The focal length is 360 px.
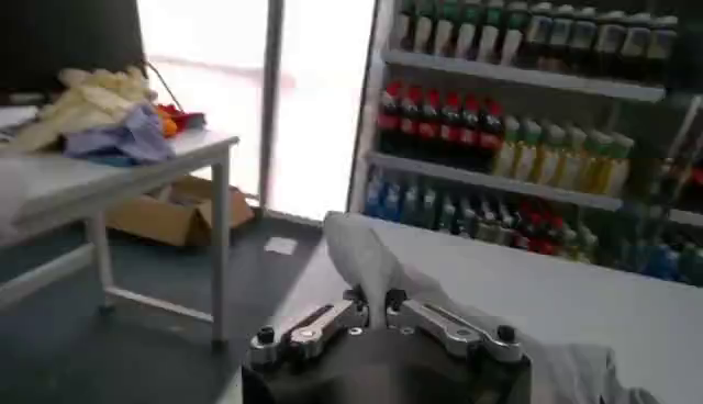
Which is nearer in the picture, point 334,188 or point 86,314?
point 86,314

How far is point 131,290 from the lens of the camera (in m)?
1.51

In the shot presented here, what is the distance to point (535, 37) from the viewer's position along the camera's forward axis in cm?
114.6

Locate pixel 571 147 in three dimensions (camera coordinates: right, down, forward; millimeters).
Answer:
(733, -198, 1205)

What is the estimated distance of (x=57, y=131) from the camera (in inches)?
26.85

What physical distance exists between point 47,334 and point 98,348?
0.20 m

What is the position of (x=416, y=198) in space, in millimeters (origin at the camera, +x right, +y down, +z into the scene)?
(241, -32, 1362)

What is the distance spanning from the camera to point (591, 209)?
1381 mm

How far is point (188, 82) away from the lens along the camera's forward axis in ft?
6.78

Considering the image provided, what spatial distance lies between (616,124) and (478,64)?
70.0 cm

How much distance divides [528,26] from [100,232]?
1.62 m

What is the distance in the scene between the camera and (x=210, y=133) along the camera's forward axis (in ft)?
3.33

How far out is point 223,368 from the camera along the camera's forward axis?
47.90 inches

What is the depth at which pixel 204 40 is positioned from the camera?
1969 mm

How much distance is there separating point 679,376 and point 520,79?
1.00 metres

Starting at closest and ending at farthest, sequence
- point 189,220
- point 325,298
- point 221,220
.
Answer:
point 325,298, point 221,220, point 189,220

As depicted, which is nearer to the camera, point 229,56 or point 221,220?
point 221,220
